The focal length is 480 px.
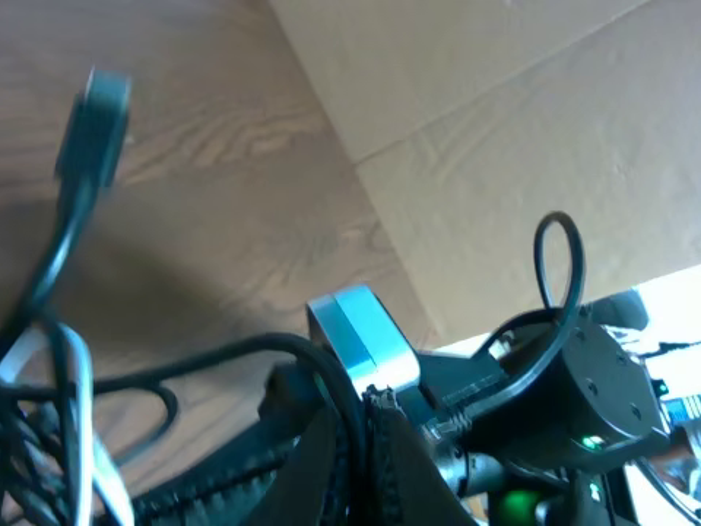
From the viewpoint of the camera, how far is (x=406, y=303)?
891mm

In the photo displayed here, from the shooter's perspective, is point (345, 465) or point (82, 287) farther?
point (82, 287)

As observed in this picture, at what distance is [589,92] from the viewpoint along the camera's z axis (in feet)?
2.353

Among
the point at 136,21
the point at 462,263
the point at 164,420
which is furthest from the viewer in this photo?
the point at 462,263

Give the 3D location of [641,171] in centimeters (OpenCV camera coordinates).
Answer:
(45.4, -14.2, 72.2)

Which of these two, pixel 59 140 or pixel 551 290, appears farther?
pixel 551 290

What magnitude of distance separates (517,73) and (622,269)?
367 mm

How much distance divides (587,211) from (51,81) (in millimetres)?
751

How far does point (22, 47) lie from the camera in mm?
443

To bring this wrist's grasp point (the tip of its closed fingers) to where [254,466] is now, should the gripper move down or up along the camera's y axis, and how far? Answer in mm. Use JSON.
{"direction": "down", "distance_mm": 41}

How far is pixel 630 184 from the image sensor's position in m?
0.735

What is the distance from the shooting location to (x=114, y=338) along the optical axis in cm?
41.5

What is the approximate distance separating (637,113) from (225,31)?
2.097 feet

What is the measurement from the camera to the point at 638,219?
2.446 feet

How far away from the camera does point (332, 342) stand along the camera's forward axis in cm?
15.4

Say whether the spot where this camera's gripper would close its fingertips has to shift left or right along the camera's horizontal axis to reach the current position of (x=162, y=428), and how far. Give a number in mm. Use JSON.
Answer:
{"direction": "left", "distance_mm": 163}

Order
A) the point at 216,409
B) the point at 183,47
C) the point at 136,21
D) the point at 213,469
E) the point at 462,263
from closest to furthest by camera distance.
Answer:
the point at 213,469, the point at 216,409, the point at 136,21, the point at 183,47, the point at 462,263

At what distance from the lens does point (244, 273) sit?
57.1cm

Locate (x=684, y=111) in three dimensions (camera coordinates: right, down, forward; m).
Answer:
(0.490, -0.222, 0.677)

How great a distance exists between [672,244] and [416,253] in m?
0.425

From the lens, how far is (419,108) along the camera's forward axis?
82.9 centimetres

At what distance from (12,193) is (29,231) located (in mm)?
33

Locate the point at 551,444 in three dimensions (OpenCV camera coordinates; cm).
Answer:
(8.4, 7.6, 19.6)

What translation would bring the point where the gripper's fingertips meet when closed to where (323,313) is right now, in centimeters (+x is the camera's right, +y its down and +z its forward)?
(-1.1, -1.7, 6.7)

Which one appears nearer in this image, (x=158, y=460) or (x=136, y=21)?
(x=158, y=460)

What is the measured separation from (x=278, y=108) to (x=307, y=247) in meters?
0.244

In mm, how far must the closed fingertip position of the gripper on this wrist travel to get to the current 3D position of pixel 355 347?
57
